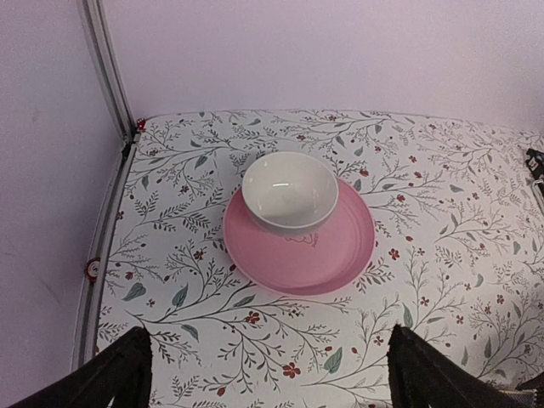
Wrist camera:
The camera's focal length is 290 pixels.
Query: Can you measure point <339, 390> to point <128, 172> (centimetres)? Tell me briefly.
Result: It comes to 44.3 centimeters.
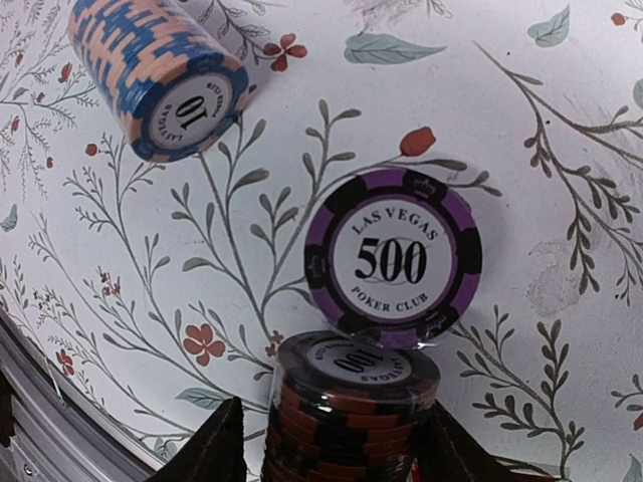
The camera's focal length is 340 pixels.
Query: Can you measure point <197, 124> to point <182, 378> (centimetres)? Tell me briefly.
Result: It comes to 8.9 centimeters.
